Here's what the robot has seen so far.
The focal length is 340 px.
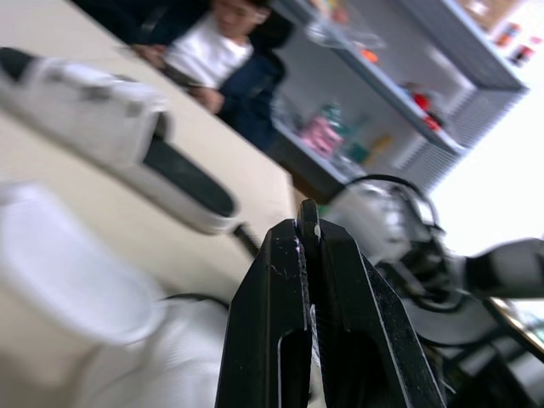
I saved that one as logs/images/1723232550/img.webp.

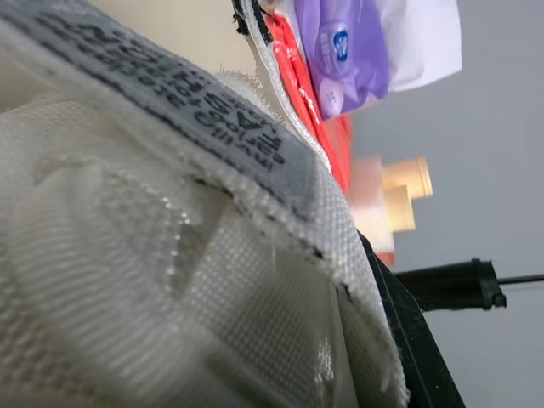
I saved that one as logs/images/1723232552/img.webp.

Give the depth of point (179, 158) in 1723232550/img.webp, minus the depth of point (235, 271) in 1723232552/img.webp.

31.5cm

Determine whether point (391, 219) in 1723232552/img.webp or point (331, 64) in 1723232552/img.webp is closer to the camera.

point (331, 64) in 1723232552/img.webp

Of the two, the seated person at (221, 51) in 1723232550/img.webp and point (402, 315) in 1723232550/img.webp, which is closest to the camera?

point (402, 315) in 1723232550/img.webp

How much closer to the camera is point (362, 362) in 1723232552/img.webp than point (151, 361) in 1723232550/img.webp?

8.1cm

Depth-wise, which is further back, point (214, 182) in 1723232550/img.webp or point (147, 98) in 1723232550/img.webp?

point (214, 182) in 1723232550/img.webp

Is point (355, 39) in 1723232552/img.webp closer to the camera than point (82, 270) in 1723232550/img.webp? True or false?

false

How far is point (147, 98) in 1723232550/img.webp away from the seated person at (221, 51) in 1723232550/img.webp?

97.2cm

